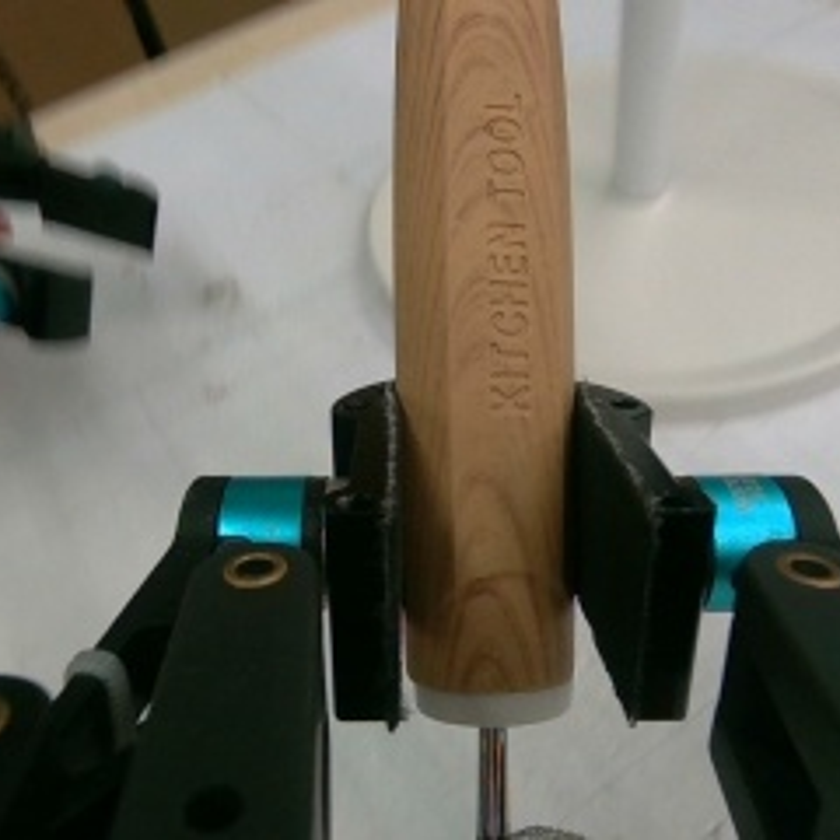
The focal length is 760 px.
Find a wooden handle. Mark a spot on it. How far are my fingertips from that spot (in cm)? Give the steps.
Where the fingertips would meet: pixel (465, 463), depth ≈ 11.2 cm
Wooden handle: pixel (481, 89), depth ≈ 9.4 cm
Forward = object depth - fingertip depth = 9.4 - 11.2 = -1.8 cm
Right of the fingertips ≈ 0.1 cm
Down from the fingertips ≈ -4.7 cm
Straight-line distance = √(forward² + right² + down²) = √((-1.8)² + 0.1² + (-4.7)²) = 5.0 cm
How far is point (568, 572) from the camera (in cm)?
9.5
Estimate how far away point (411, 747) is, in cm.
18.8
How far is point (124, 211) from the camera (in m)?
0.265
